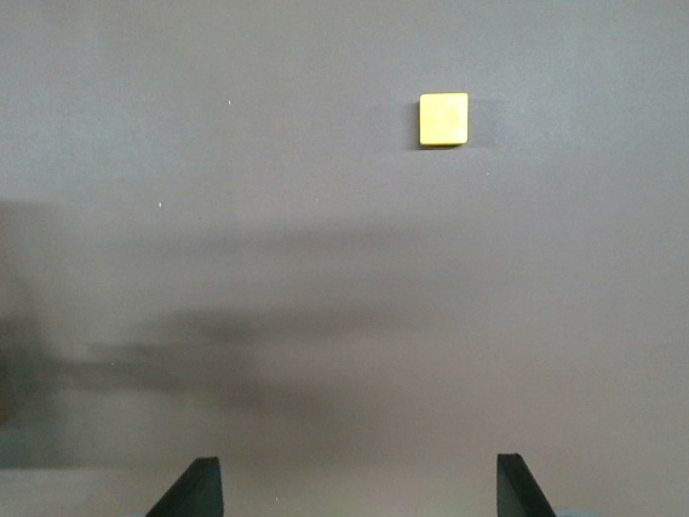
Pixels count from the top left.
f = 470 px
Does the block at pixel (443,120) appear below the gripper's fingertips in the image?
No.
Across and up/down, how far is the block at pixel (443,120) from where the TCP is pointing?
7.0 centimetres to the right and 20.1 centimetres up.
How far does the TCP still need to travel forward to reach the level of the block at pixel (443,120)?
35.1 centimetres.
